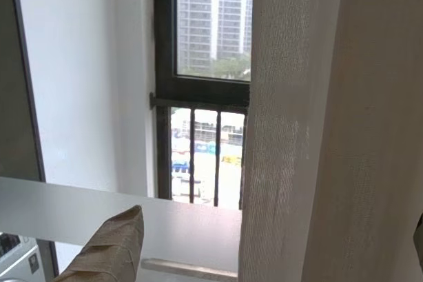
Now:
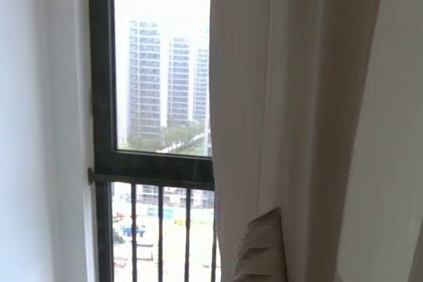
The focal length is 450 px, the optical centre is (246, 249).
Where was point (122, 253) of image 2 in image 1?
[179, 178]
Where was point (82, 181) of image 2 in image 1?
[144, 106]
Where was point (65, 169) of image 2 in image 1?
[128, 94]
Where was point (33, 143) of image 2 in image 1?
[99, 67]
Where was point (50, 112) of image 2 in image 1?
[114, 37]
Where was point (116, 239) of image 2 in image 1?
[174, 165]
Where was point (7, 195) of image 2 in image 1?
[77, 117]
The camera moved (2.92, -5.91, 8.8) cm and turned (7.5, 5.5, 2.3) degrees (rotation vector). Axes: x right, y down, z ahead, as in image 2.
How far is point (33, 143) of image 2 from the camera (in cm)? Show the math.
In image 1: (99, 67)
Lens distortion: small
With the camera's turn undone = (99, 67) rotated by (-7.5, -5.5, -2.3) degrees = (51, 134)
Shift in x = 51 - 33 = 18 px
Pixels from centre = 51 - 246 = -195 px
Depth = (focal length * move right - pixels from centre * move ahead) / shift = (450 * 2.92 - (-195) * 8.8) / 18 = (1314 - (-1716)) / 18 = 3030 / 18 = 168.3 cm
